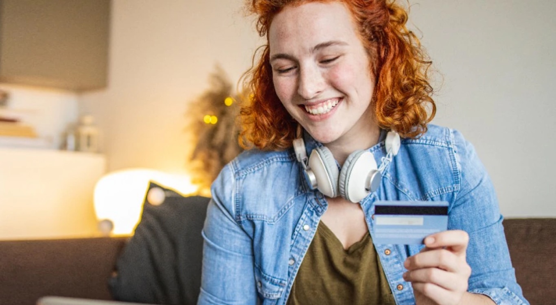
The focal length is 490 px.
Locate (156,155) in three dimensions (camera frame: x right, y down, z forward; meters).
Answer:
(-0.65, 0.02, 2.65)

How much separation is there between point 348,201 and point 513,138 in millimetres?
697

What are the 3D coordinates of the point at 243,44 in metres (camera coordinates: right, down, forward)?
(-0.16, -0.50, 2.26)

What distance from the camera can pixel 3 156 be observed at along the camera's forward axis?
8.35ft

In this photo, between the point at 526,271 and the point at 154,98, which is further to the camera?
the point at 154,98

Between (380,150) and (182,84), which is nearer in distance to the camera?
(380,150)

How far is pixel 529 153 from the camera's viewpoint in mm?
1391

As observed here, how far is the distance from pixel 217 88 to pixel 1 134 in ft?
4.21

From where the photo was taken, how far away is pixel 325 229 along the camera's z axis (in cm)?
99

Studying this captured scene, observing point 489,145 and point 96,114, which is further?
point 96,114

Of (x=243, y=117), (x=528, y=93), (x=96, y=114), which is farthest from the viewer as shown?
(x=96, y=114)

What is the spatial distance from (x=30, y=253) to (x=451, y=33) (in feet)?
4.64

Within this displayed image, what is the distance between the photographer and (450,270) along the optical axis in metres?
0.69

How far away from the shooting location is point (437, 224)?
0.67 metres

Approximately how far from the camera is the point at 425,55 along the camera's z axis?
1.24 m

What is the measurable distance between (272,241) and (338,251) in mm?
140

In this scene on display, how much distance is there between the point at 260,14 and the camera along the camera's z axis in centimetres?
100

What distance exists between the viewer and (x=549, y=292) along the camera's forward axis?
108cm

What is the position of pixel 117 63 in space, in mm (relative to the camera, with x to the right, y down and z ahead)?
(-959, -532, 2936)

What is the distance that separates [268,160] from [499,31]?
0.86m

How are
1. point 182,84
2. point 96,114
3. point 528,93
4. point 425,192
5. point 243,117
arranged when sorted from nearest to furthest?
1. point 425,192
2. point 243,117
3. point 528,93
4. point 182,84
5. point 96,114

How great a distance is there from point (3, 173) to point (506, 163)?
2.37 metres

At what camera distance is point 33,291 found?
139cm
